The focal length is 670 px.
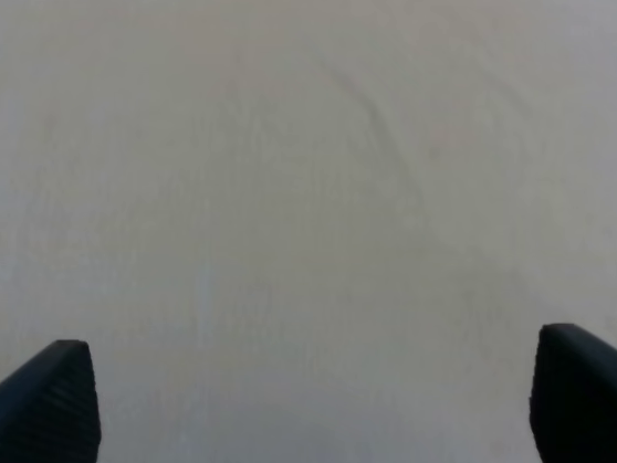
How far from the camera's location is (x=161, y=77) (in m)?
0.483

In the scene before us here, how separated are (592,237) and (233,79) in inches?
10.41

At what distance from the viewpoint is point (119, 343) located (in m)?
0.375

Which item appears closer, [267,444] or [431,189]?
[267,444]

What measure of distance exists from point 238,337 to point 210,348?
17mm

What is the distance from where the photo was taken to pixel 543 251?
1.394ft

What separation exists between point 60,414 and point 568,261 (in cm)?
37.4

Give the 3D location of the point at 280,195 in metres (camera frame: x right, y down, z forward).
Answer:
(-0.018, -0.024, 0.435)

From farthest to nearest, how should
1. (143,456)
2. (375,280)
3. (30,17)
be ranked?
1. (30,17)
2. (375,280)
3. (143,456)

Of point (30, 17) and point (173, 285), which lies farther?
point (30, 17)

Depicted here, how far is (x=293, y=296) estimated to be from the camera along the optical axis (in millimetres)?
397

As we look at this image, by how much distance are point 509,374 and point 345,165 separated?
16.7cm

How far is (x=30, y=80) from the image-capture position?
0.473 metres

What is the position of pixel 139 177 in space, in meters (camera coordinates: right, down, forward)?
(-0.109, -0.035, 0.435)

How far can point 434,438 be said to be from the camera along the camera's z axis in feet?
1.178

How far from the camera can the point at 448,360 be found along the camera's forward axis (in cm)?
38.2

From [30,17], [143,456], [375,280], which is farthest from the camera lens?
[30,17]

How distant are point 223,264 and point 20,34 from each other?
24.8 cm

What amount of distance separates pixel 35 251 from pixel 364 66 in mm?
263

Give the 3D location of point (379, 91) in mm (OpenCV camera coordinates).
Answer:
(52, -102, 489)

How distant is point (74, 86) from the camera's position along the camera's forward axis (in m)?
0.473

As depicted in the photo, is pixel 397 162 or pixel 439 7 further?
pixel 439 7

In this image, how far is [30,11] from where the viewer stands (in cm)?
51.0
